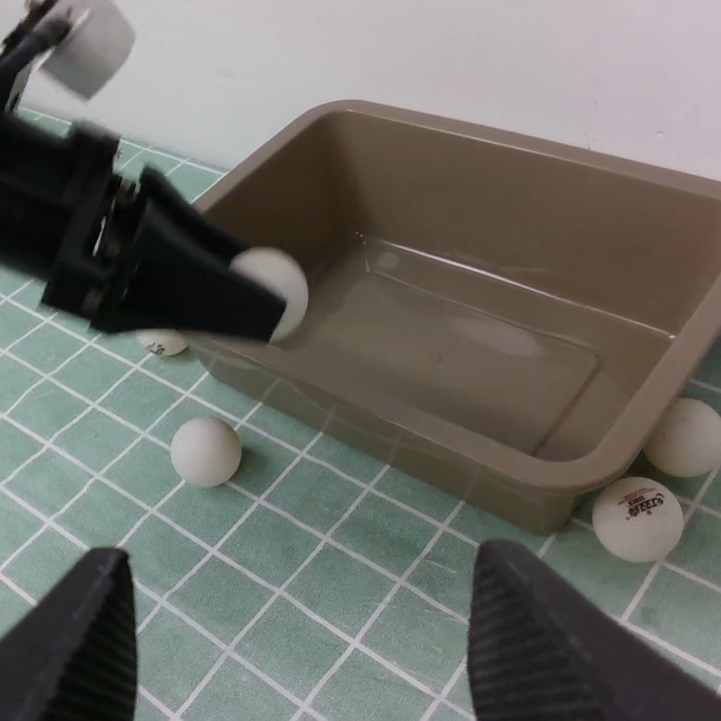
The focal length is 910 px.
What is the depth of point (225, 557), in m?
0.489
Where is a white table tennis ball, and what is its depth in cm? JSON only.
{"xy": [635, 507], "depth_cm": 42.1}
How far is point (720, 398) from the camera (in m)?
0.503
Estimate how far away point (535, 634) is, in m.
0.094
